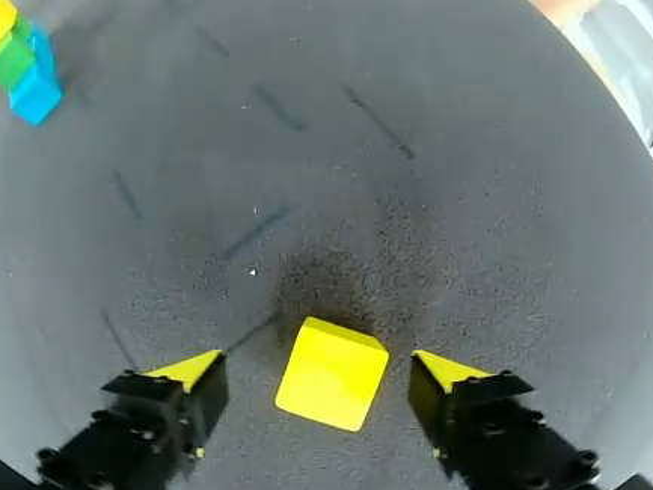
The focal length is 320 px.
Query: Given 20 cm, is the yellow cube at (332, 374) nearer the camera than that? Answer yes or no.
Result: yes
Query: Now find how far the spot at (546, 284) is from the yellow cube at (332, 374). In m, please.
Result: 0.112 m
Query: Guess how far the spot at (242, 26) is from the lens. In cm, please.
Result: 14.6 cm
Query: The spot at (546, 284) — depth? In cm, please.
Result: 12.7 cm
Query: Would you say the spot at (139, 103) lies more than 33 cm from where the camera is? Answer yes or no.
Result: no
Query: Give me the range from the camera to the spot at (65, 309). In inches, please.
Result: 5.0 in
